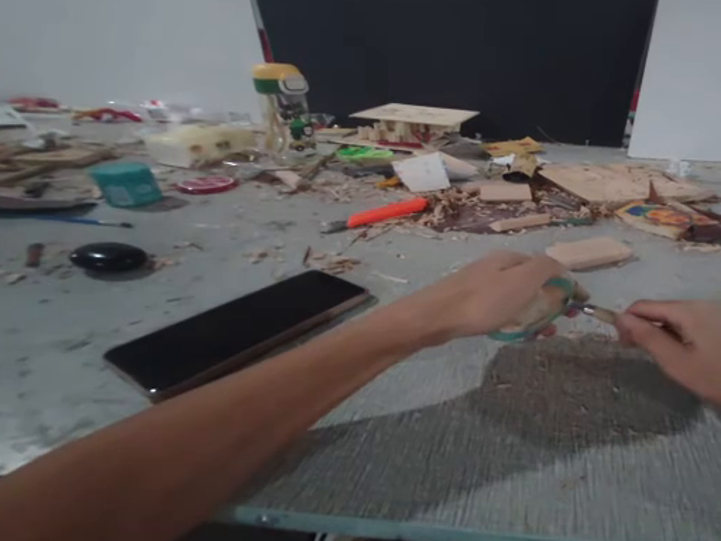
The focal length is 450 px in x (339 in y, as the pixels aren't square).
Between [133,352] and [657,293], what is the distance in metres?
0.412

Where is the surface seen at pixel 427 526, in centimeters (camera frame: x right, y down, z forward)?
(3.4, 16.2, 23.4)

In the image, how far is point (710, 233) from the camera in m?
0.432

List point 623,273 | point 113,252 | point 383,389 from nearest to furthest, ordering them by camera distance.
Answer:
point 383,389 → point 623,273 → point 113,252

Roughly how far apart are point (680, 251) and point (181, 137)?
78.2 cm

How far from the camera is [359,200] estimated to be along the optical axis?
0.663m

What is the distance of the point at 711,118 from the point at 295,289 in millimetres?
1648

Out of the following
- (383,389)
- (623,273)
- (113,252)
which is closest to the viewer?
(383,389)

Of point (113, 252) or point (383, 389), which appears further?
point (113, 252)

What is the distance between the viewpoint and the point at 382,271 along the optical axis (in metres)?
0.464

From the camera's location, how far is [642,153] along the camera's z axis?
4.265ft

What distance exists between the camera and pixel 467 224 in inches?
21.72

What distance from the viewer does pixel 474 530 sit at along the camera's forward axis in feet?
0.735

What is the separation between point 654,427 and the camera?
243 millimetres

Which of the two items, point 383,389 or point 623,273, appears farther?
point 623,273

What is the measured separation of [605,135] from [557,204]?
103.3 centimetres

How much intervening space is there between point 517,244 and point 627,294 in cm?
15.6

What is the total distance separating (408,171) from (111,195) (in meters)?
0.365

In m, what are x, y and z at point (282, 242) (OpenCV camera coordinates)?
(-0.079, -0.043, 0.554)

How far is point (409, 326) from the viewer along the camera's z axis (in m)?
0.246

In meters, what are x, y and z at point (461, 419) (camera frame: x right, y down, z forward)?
(0.061, 0.122, 0.283)

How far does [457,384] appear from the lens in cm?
30.8
